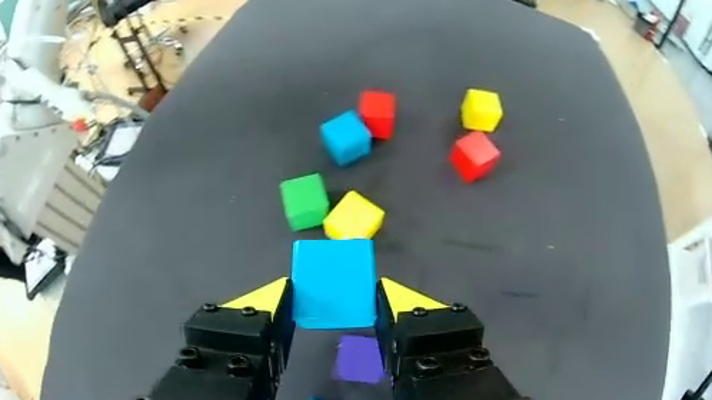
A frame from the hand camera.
<question>Teleop here, how wide is the green cube at (305, 200) so I can set the jaws?</question>
<answer>around 0.034 m</answer>
<question>Of the small solid blue cube at (332, 283) and the loose yellow cube at (353, 216), which lies nearer to the camera?</question>
<answer>the small solid blue cube</answer>
